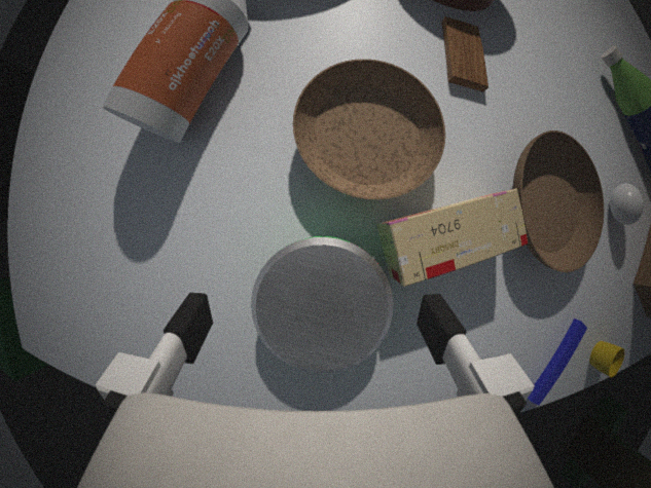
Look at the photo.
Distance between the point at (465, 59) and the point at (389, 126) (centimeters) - 9.7 centimetres
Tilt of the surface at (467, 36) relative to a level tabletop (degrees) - 0°
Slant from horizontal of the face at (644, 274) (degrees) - 90°
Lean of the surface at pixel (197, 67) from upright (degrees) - 19°
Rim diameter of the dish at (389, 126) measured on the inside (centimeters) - 9.6 centimetres
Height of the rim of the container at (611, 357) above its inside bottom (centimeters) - 2.8 centimetres
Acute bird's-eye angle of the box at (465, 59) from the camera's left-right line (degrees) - 84°
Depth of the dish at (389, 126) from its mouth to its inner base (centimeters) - 2.0 centimetres
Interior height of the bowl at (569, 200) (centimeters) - 2.3 centimetres
